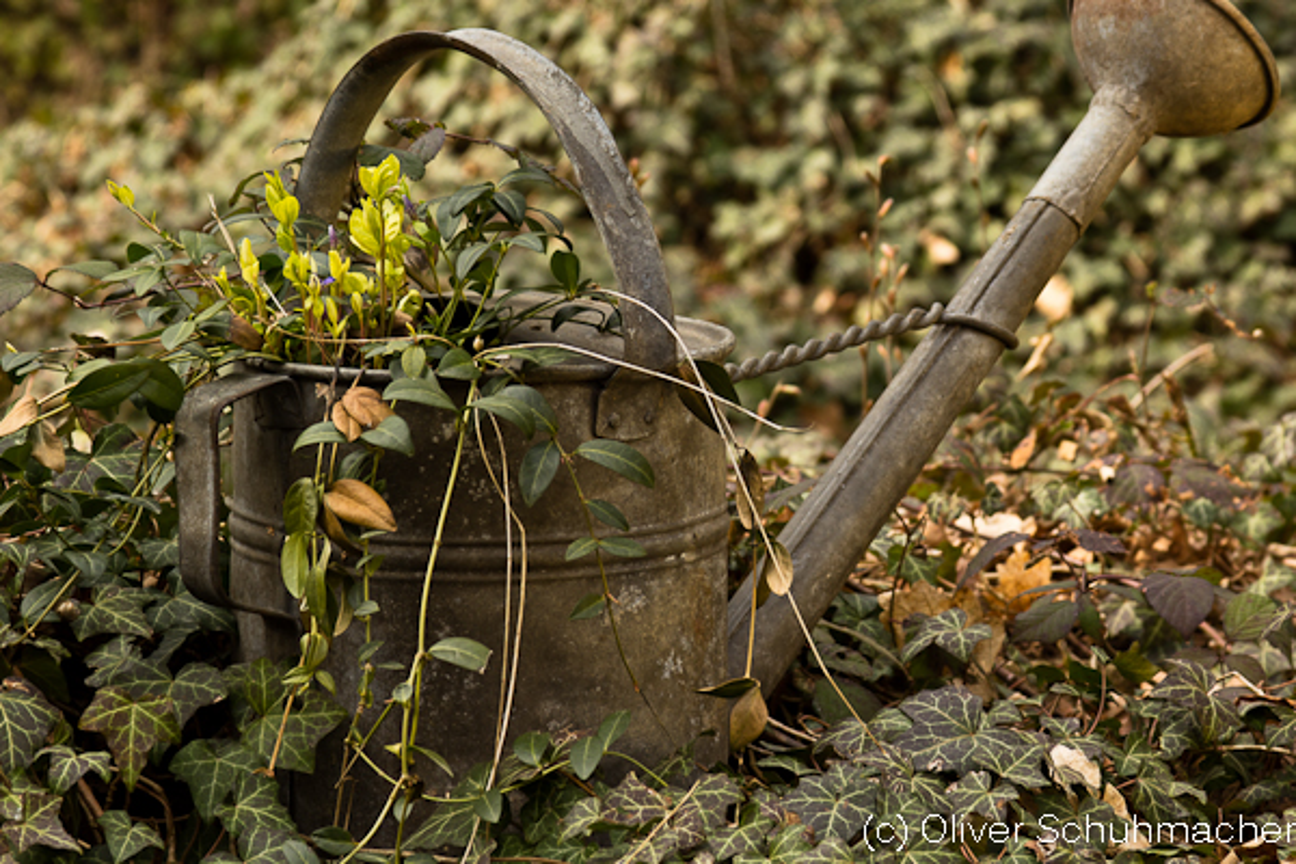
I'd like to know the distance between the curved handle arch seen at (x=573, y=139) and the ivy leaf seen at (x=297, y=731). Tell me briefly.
Straight line: 11.8 inches.

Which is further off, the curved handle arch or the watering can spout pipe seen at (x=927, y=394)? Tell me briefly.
Looks like the watering can spout pipe.

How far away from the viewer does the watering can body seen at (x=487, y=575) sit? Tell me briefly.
The camera is 32.4 inches from the watering can body seen at (x=487, y=575).

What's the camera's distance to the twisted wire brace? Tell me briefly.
I'd estimate 35.0 inches.

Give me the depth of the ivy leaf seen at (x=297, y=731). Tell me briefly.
Looks like 32.2 inches.

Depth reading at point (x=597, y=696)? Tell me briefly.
Approximately 33.2 inches.

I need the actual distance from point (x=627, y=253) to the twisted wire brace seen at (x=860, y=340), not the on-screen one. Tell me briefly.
I'd say 5.9 inches.

